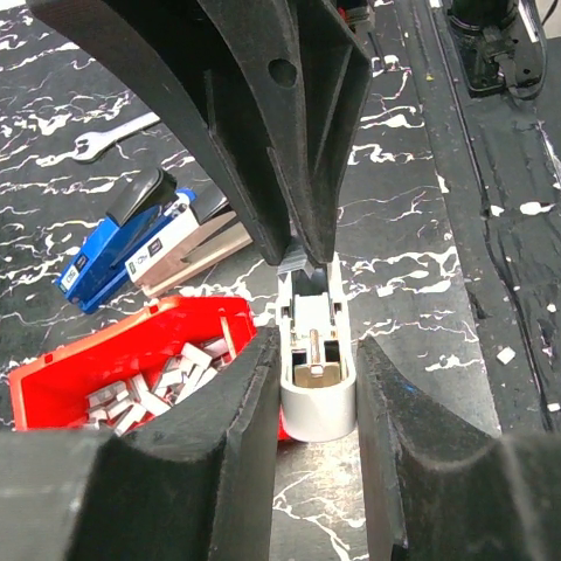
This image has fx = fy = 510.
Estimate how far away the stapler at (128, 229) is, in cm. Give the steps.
True size ~ 14.3 cm
Endpoints: (69, 299), (172, 178)
Size in pixels = sqrt((172 - 69)**2 + (299 - 178)**2) = 159 px
Distance = focal length * true size / size in pixels = 510 * 14.3 / 159 = 45.9 cm
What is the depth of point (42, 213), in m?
0.538
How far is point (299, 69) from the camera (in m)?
0.142
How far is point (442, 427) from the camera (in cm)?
8.1
